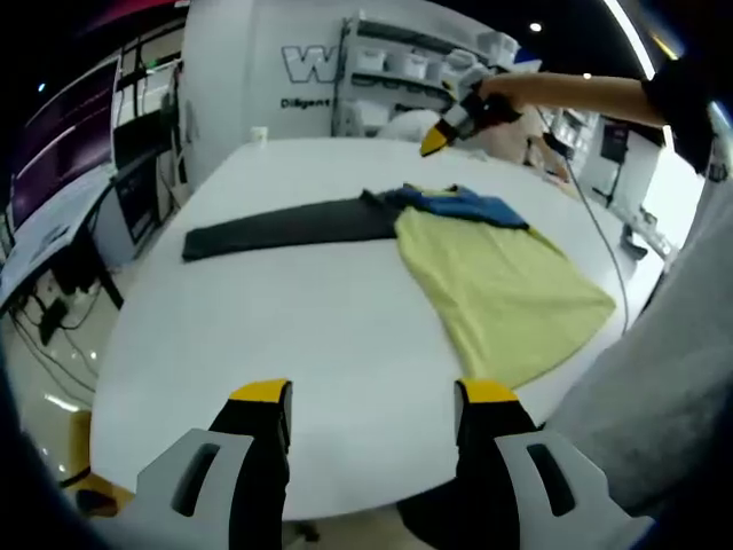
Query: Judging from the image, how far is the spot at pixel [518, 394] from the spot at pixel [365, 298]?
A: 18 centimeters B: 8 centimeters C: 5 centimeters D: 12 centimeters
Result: A
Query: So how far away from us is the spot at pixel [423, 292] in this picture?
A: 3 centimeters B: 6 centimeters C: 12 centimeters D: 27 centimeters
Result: D
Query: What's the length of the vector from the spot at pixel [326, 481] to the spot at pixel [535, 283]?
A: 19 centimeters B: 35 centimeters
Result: B
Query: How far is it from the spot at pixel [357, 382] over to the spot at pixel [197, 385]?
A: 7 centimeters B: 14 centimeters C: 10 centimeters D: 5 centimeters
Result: B
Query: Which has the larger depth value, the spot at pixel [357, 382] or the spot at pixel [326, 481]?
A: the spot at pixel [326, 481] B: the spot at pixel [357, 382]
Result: B
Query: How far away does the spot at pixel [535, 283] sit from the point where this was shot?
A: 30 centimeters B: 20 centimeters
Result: A
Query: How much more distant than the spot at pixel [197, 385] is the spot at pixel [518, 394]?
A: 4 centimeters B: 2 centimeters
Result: B
